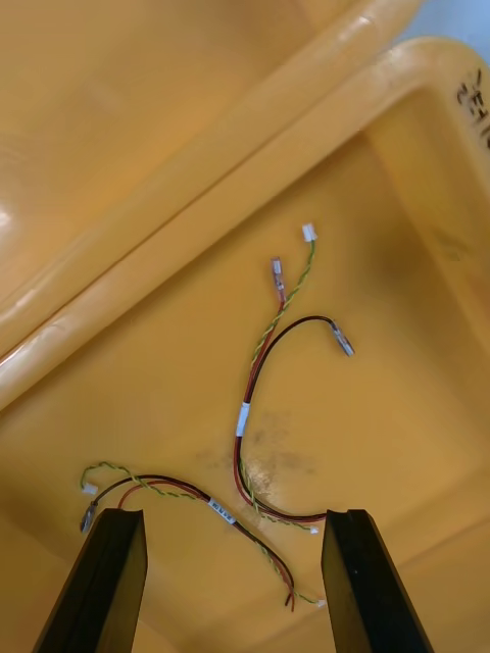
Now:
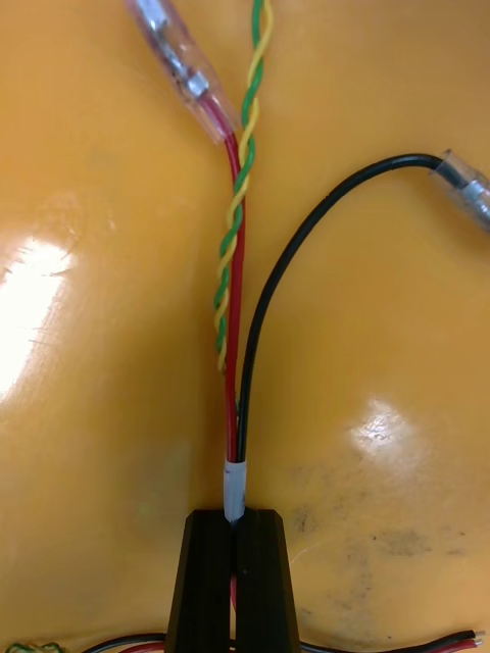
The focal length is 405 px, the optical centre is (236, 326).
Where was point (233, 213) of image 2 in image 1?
[275, 320]
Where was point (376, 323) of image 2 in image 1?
[305, 366]
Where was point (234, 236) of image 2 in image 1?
[272, 326]
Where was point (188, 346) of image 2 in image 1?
[244, 356]
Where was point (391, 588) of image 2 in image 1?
[281, 483]
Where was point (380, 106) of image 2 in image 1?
[323, 305]
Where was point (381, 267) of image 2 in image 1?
[312, 349]
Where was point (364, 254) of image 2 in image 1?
[308, 344]
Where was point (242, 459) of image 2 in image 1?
[248, 402]
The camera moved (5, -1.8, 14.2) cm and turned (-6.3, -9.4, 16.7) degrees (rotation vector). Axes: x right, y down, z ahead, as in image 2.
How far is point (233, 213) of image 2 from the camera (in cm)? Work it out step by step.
Same point in image 1: (275, 320)
Lens distortion: small
Corrected for the turn = (275, 320) rotated by (6.3, 9.4, -16.7) degrees = (333, 254)
Disparity in x = 333 − 233 = 100 px
Pixels from centre = 333 − 236 = 97 px
Depth = (focal length × move right − pixels from centre × move ahead) / disparity = (405 × 5 − 97 × 14.2) / 100 = (2025 − 1377.4) / 100 = 647.6 / 100 = 6.5 cm
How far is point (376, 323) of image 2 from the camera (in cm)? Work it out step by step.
Same point in image 1: (305, 366)
Lens distortion: small
Corrected for the turn = (305, 366) rotated by (6.3, 9.4, -16.7) degrees = (377, 290)
Disparity in y = 290 − 323 = -33 px
Pixels from centre = 290 − 326 = -36 px
Depth = (focal length × move down − pixels from centre × move ahead) / disparity = (405 × (-1.8) − (-36) × 14.2) / (-33) = (-729 − (-511.2)) / (-33) = -217.8 / (-33) = 6.6 cm
